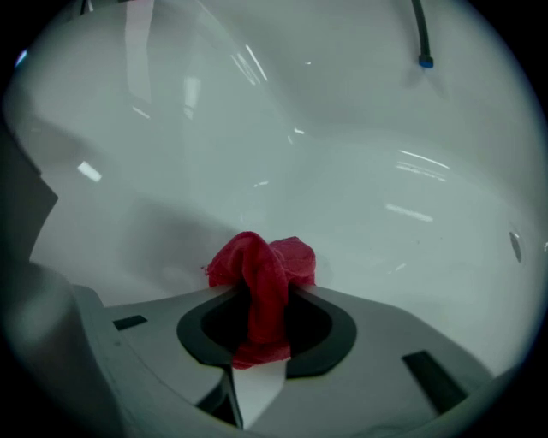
- What's the 3D distance the red cloth @ <261, 277> to the surface at <261, 252>?
- 1.7 cm or so.
- What's the 3D distance the surface at <331, 293> to the surface at <233, 287>?
- 6.8 cm or so.
- What's the 3D distance the surface at <262, 308> to the surface at <351, 322>?
- 5.8 cm or so.
